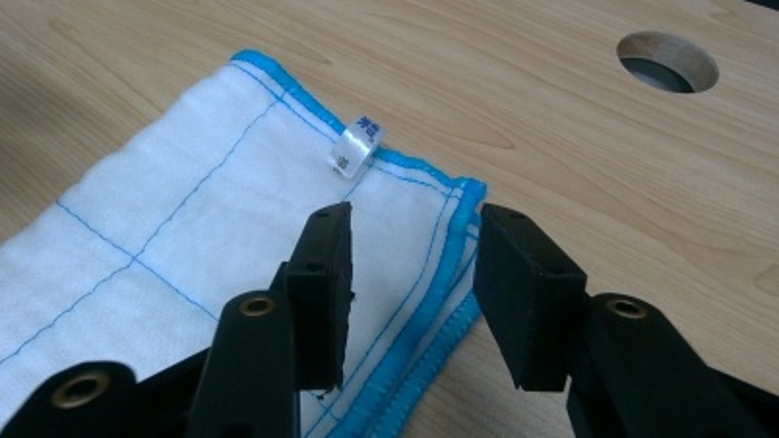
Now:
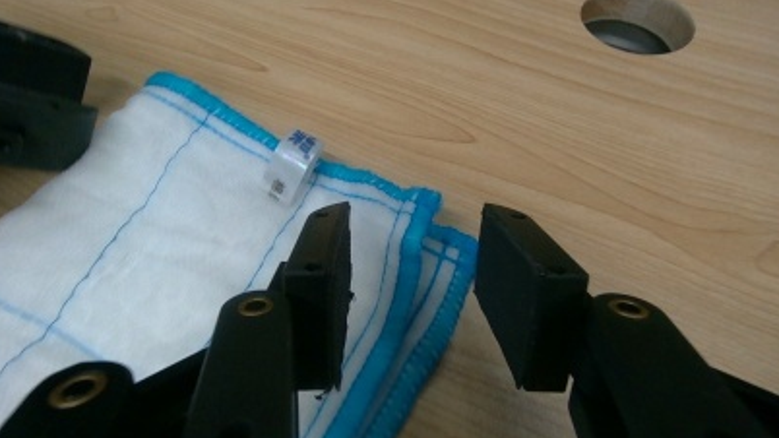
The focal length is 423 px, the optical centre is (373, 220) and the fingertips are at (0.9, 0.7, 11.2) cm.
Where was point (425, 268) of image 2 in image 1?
[463, 250]
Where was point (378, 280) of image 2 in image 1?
[425, 252]
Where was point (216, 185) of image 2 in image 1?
[287, 154]
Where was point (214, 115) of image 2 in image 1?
[289, 93]
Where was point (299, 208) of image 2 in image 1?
[357, 184]
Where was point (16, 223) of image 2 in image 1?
[114, 164]
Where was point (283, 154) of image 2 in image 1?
[350, 135]
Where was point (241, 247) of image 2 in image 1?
[306, 209]
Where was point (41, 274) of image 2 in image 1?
[133, 211]
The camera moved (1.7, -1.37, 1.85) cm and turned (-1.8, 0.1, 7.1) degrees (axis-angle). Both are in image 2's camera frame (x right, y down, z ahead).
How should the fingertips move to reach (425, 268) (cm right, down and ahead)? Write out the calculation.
In image 1: (463, 250)
Lens distortion: small
Without the rotation = (463, 250) rotated by (1.8, -0.1, -7.1) degrees = (464, 225)
Shift in y = 225 - 268 = -43 px
Pixels from centre = 225 - 220 = 5 px
Depth = (focal length * move down - pixels from centre * move ahead) / shift = (423 * (-1.37) - 5 * 1.85) / (-43) = (-579.51 - 9.25) / (-43) = -588.76 / (-43) = 13.7 cm
Right of the camera = (x - centre x) * depth / focal length = (425 - 373) * 13.7 / 423 = 1.7 cm
Down from the camera = (y - centre y) * depth / focal length = (268 - 220) * 13.7 / 423 = 1.6 cm
From the fingertips = (right, down, depth) - fingertips = (1.7, 1.6, 13.7) - (0.9, 0.7, 11.2) = (0.8, 0.9, 2.5) cm
Between the fingers? no
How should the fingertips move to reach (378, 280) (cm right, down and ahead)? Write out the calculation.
In image 1: (425, 252)
Lens distortion: small
Without the rotation = (425, 252) rotated by (1.8, -0.1, -7.1) degrees = (427, 232)
Shift in x = 427 - 378 = 49 px
Pixels from centre = 427 - 373 = 54 px
Depth = (focal length * move right - pixels from centre * move ahead) / shift = (423 * 1.7 - 54 * 1.85) / 49 = (719.1 - 99.9) / 49 = 619.2 / 49 = 12.6 cm
Right of the camera = (x - centre x) * depth / focal length = (378 - 373) * 12.6 / 423 = 0.1 cm
Down from the camera = (y - centre y) * depth / focal length = (280 - 220) * 12.6 / 423 = 1.8 cm
From the fingertips = (right, down, depth) - fingertips = (0.1, 1.8, 12.6) - (0.9, 0.7, 11.2) = (-0.8, 1.1, 1.4) cm
Between the fingers? maybe
